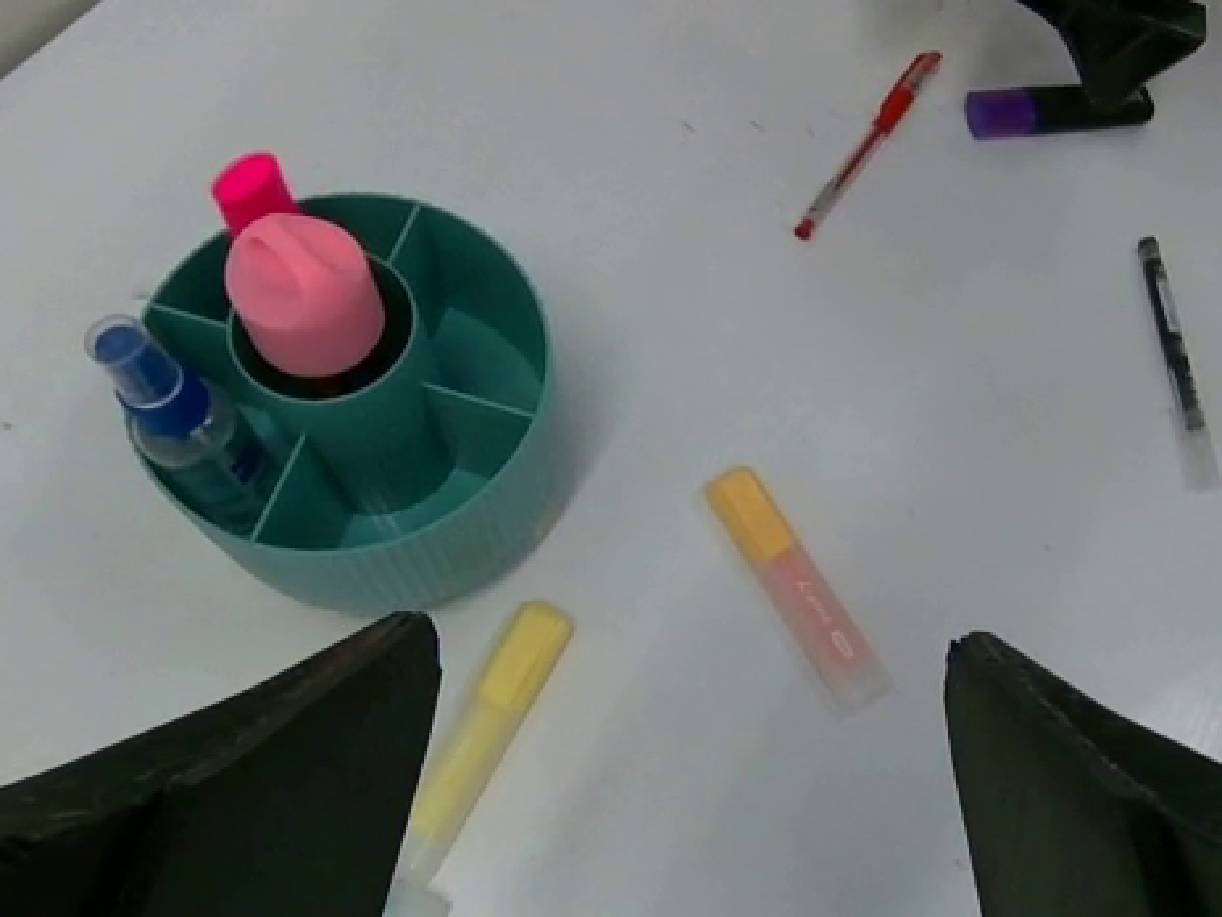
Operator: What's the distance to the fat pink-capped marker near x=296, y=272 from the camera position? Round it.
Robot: Measured from the camera, the fat pink-capped marker near x=296, y=272 is 12 inches away.
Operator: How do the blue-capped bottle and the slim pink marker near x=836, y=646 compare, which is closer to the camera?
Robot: Of the blue-capped bottle and the slim pink marker near x=836, y=646, the camera is closer to the blue-capped bottle.
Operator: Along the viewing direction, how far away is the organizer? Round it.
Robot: The distance between the lens and the organizer is 16 inches.
